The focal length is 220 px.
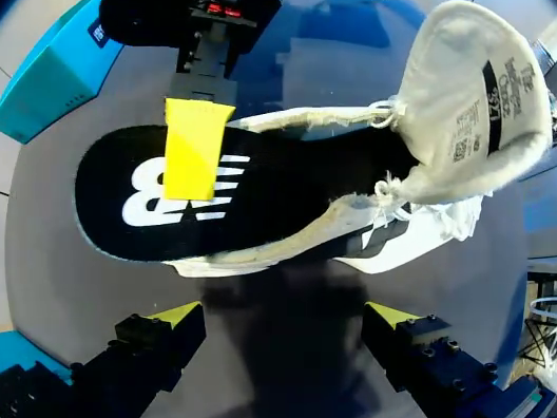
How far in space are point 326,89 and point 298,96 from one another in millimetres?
34

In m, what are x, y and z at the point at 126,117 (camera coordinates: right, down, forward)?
(-0.189, -0.116, 0.213)

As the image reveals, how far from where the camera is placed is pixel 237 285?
0.566 feet

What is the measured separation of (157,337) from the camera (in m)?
0.064

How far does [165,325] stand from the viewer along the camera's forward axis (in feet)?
0.240

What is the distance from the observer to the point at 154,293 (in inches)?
6.71

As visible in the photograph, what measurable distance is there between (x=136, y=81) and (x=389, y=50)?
1.184ft

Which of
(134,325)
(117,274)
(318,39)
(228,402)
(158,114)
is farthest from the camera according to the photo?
(318,39)

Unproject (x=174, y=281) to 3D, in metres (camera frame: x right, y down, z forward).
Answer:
(-0.092, 0.062, 0.173)

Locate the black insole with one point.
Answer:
(225, 201)

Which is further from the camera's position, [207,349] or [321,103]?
[321,103]

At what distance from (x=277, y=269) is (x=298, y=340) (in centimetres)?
6.3

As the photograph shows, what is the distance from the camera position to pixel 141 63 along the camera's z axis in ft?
0.774

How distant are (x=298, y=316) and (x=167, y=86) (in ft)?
0.951

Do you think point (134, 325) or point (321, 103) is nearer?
point (134, 325)

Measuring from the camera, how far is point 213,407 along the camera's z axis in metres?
0.145

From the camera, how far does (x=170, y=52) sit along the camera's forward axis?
0.237 metres

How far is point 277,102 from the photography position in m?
0.209
